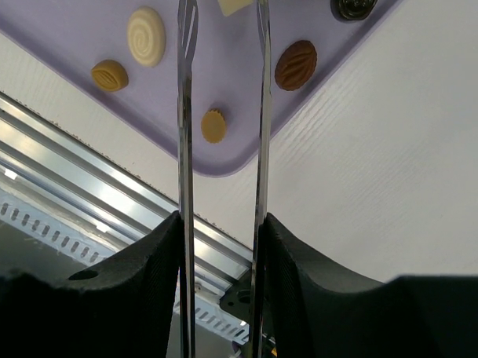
whats the distance gripper tips -> the small brown chocolate near (297, 63)
Measure in millimeters.
Roughly 125 millimeters.

In 3D, how far are the fingertips from the lilac tray near (72, 31) (millimeters)?
Roughly 182 millimeters.

